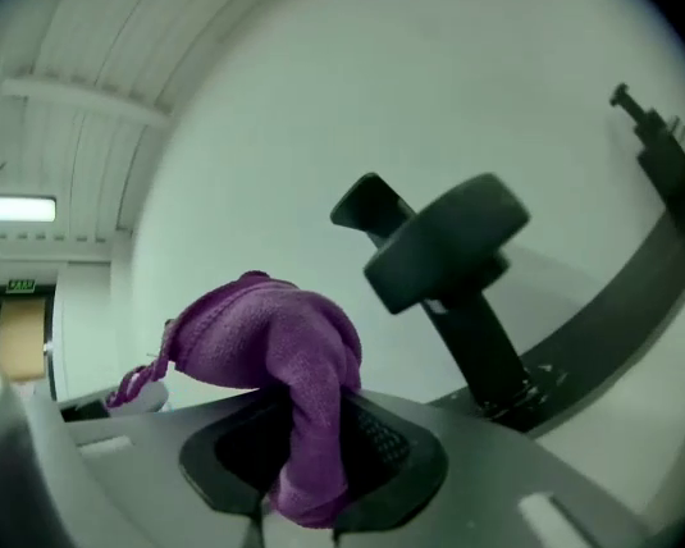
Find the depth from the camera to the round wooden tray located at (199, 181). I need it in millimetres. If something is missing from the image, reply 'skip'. skip
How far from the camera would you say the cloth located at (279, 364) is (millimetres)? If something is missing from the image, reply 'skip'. Roughly 79 mm.
